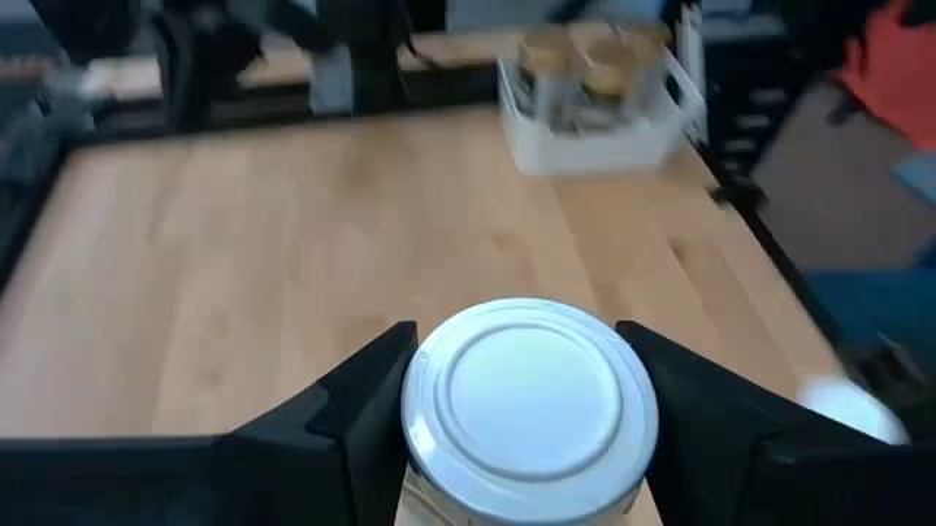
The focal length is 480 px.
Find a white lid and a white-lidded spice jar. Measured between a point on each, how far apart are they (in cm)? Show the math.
White lid: pixel (440, 425), depth ≈ 7.8 cm
White-lidded spice jar: pixel (527, 402), depth ≈ 8.0 cm
Gap across the image ≈ 1.5 cm
Depth gap = 8.0 - 7.8 = 0.2 cm
Straight-line distance = sqrt(gap across the image^2 + depth gap^2) = sqrt(1.5^2 + 0.2^2) = 1.5 cm
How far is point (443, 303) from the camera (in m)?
0.428
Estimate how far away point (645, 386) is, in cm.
8.5
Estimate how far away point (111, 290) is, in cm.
43.2
